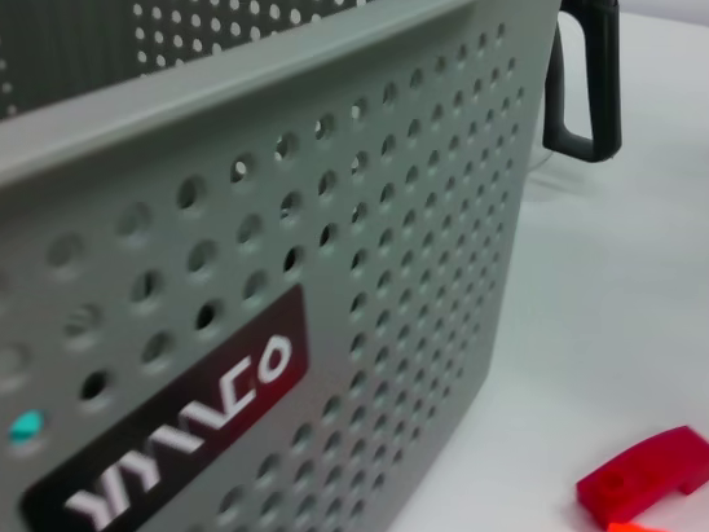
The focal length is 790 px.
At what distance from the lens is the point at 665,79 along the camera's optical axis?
0.59 metres

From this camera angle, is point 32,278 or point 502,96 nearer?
point 32,278

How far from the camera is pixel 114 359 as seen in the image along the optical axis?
106 millimetres

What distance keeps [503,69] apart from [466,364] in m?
0.09

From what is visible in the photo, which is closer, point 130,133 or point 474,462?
point 130,133

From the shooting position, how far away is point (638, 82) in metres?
0.59

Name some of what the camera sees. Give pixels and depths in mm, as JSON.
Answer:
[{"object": "dark red block", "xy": [648, 471], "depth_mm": 243}]

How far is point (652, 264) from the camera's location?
14.58 inches

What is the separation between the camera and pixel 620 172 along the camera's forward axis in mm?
454

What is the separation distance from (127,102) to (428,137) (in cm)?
8.6

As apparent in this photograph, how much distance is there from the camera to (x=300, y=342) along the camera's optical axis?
0.14 meters

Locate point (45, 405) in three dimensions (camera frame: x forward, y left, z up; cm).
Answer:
(9.9, 3.8, -1.7)

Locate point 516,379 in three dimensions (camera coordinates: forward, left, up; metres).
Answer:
(0.298, -0.062, -0.043)

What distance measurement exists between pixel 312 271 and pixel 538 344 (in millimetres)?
197

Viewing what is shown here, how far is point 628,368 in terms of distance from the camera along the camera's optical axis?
12.00 inches

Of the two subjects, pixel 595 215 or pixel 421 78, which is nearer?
pixel 421 78

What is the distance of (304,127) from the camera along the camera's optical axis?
124 millimetres

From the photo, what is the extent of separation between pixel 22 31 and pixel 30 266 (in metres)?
0.29
